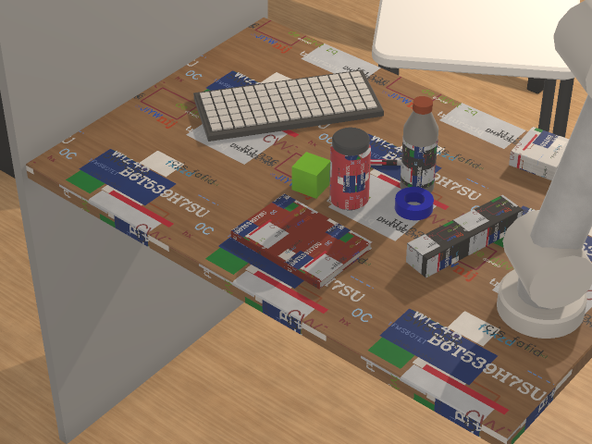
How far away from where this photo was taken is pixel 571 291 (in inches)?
71.48

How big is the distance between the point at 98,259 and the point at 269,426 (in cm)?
49.1

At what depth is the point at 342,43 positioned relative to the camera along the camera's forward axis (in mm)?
3701

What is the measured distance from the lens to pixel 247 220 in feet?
6.673

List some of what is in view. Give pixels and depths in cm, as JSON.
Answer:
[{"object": "book", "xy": [302, 240], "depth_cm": 199.7}, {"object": "block", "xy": [311, 175], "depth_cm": 207.2}]

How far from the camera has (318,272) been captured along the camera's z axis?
1.943 m

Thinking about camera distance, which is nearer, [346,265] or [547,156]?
[346,265]

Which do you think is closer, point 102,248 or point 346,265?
point 346,265

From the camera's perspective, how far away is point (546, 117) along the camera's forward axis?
129.93 inches

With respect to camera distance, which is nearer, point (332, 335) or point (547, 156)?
point (332, 335)

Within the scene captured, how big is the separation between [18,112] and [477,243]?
29.20 inches

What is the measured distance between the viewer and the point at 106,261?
2.445 m

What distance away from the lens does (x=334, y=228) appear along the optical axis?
6.622 ft

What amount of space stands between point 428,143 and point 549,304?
34.7cm

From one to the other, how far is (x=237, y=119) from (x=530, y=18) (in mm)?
953

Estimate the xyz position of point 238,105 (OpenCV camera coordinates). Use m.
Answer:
(-0.098, -0.196, 2.267)

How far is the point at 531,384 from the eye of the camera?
178.8cm

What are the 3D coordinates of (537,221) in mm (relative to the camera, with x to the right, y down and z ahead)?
(324, -1, 1798)
